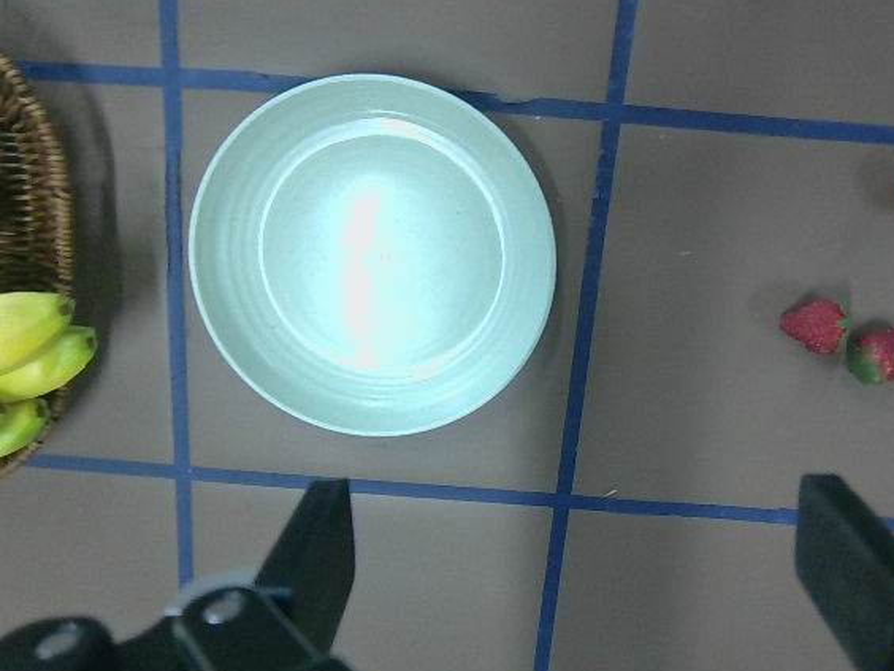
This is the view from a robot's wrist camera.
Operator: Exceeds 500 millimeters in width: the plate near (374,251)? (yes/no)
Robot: no
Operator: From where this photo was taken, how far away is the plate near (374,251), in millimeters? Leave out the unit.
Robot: 415
